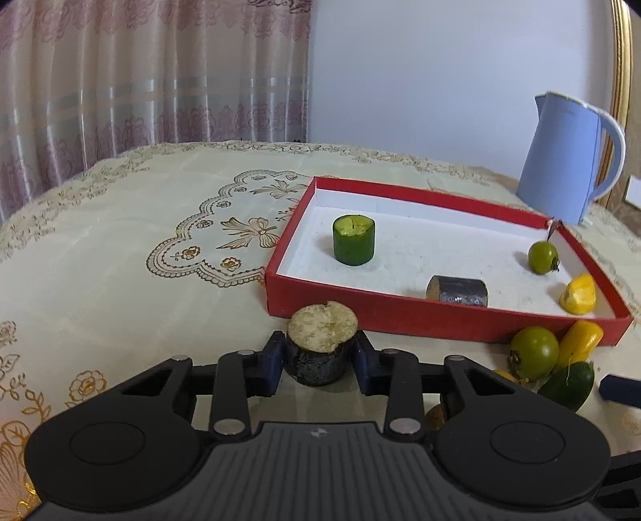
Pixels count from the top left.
Input: I'd like the distance from the camera to the point at 363,171. In centimetres, please. Just the number.
Output: 46.2
Input: Of the point at 420,25 and the point at 351,427, which one is farther from the camera?
Output: point at 420,25
Input: Which is farther away in this picture, the point at 232,251 or the point at 323,79?
Output: point at 323,79
Input: Please give distance of the point at 474,101 from the point at 232,251. In centimetres, please. Just the number.
Output: 112.2
